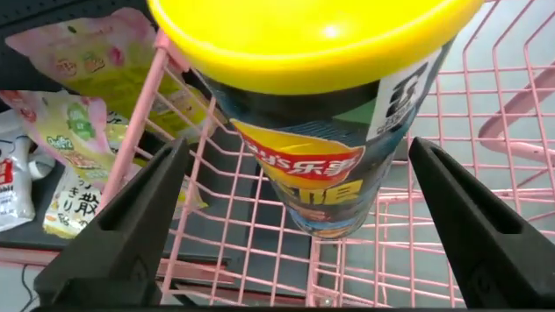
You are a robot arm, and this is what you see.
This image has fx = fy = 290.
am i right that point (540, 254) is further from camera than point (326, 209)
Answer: nope
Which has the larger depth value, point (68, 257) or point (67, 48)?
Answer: point (67, 48)
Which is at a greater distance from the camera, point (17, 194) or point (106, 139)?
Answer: point (17, 194)
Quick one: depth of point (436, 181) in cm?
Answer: about 10 cm
